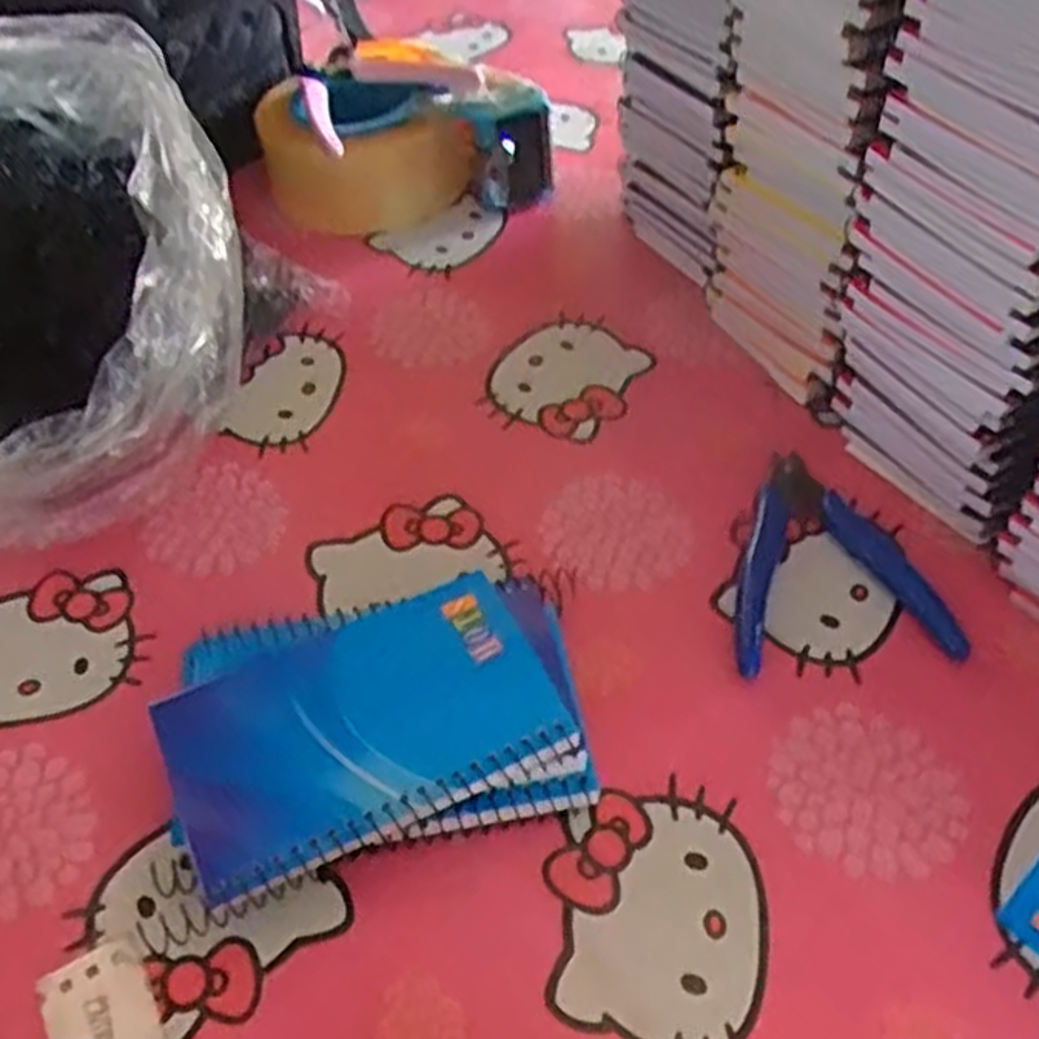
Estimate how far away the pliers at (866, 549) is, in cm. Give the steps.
Edges: (734, 645), (970, 645)
Actual span across the line of sight ≈ 9.7 cm
Apparent span = 970 - 734 = 236 px
Focal length ≈ 1090 px
Depth = focal length · actual span / apparent span = 1090 · 9.7 / 236 = 44.8 cm
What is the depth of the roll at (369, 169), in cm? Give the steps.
Edges: (254, 125), (474, 179)
Actual span across the line of sight ≈ 13.5 cm
Apparent span = √((474 - 254)² + (179 - 125)²) = 227 px
Depth = focal length · actual span / apparent span = 1090 · 13.5 / 227 = 64.8 cm
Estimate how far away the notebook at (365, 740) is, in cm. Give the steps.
Edges: (171, 801), (538, 652)
Actual span across the line of sight ≈ 13.9 cm
Apparent span = √((538 - 171)² + (801 - 652)²) = 396 px
Depth = focal length · actual span / apparent span = 1090 · 13.9 / 396 = 38.3 cm
